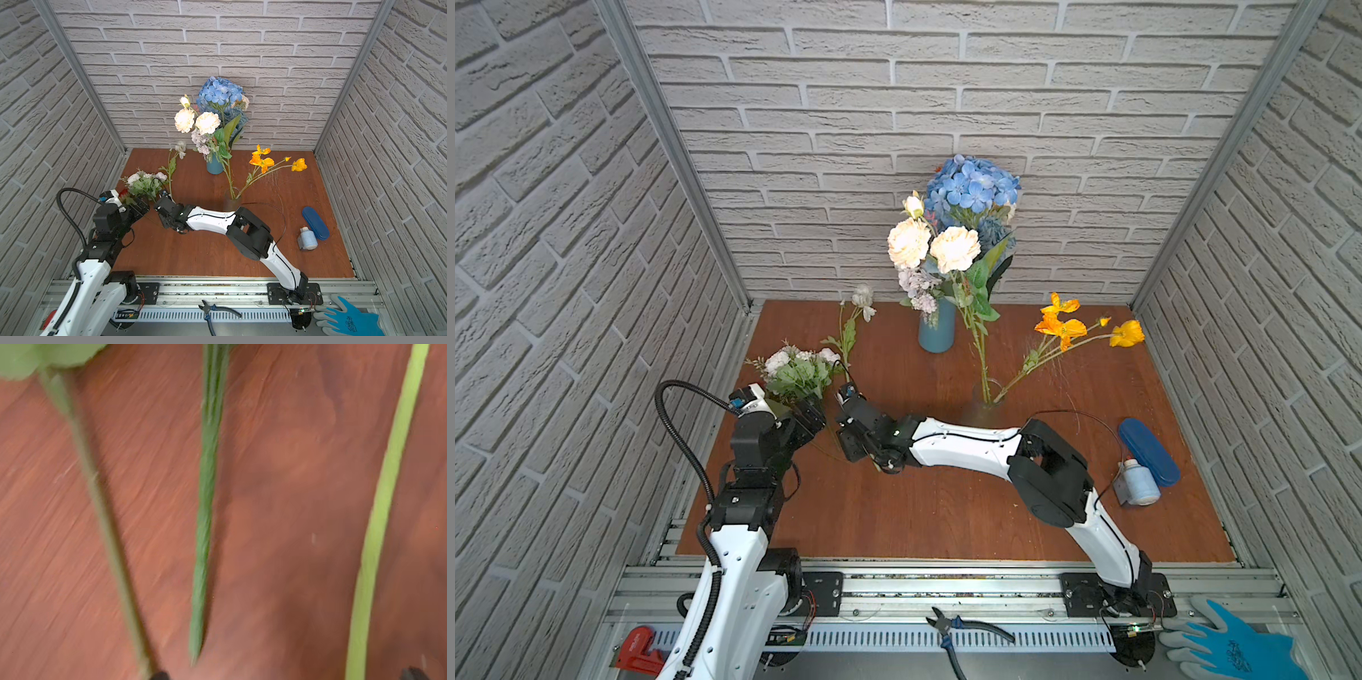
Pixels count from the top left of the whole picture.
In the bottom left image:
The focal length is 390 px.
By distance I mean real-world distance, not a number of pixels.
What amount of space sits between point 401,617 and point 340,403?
0.081m

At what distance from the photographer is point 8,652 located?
17.8cm

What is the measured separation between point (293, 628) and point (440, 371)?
0.372 feet

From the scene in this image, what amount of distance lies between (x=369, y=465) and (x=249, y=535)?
0.054m

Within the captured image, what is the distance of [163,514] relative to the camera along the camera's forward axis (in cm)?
16.9

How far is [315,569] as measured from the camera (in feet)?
0.487

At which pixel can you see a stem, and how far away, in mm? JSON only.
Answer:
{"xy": [384, 490], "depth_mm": 143}

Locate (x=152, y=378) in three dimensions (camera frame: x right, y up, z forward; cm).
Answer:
(-3.2, 5.8, 18.2)

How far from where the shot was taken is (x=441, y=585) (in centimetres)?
13.4

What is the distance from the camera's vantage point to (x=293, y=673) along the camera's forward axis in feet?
0.475

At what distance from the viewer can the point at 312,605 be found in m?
0.146

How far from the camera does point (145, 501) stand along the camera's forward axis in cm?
17.2

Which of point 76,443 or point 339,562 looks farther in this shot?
point 76,443

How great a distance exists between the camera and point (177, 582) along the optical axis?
163 millimetres

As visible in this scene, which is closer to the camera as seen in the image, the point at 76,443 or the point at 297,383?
the point at 297,383

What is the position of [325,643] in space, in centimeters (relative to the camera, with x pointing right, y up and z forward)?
(3.7, -4.4, 14.3)

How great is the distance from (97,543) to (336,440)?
10.6 cm

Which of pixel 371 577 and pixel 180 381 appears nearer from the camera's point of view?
pixel 371 577
